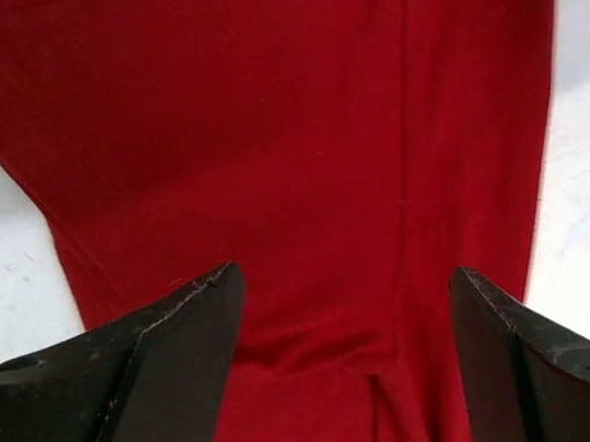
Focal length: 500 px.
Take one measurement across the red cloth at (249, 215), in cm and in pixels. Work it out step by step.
Real span ≈ 23.8 cm
Opposite edges: (45, 215), (534, 215)
Apparent span = 534 - 45 = 489 px
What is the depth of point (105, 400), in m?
0.074
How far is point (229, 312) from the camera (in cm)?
13.8
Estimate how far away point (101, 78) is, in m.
0.179
